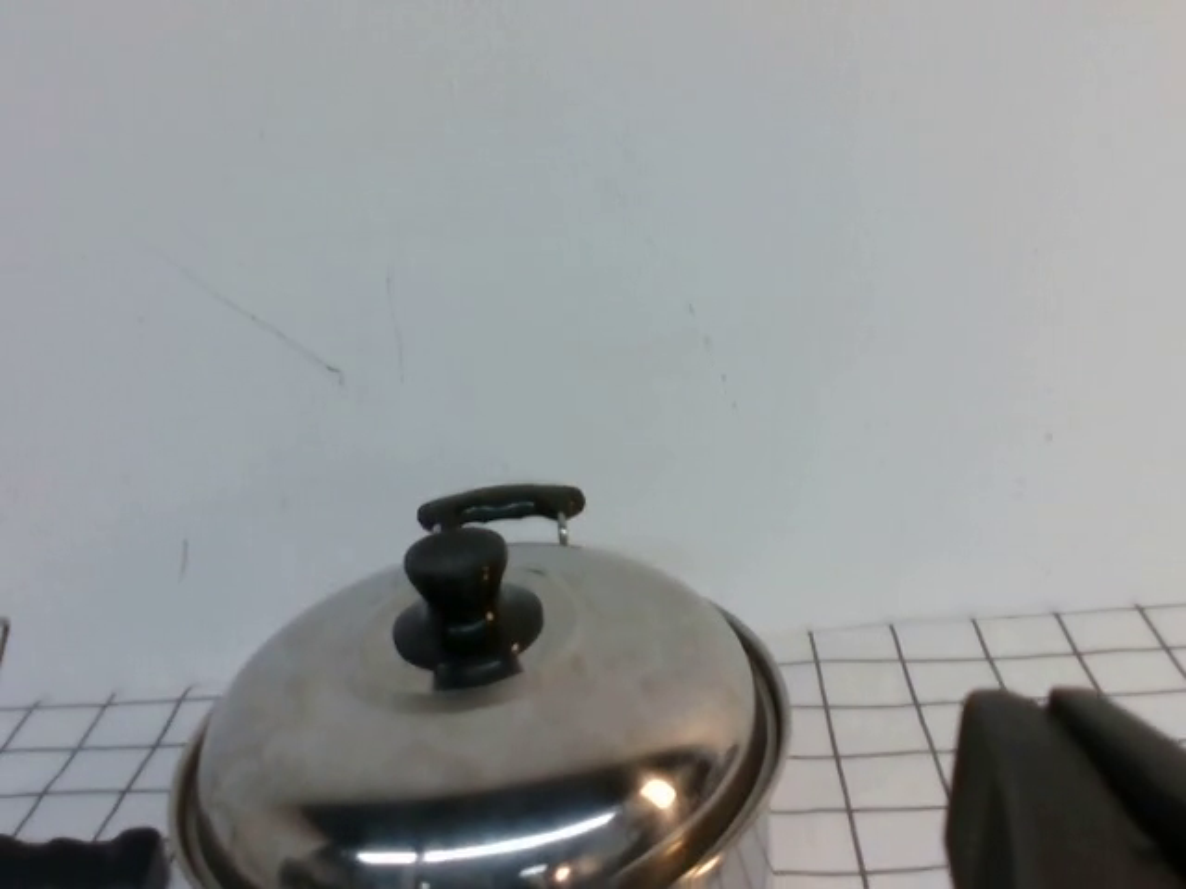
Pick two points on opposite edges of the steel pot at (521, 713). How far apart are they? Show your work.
Actual size ≈ 20.1 cm
Edges: (230, 687), (781, 687)
Size in pixels = 781 − 230 = 551 px
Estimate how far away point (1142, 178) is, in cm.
55.3
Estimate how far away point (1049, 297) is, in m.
0.581
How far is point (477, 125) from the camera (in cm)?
55.9
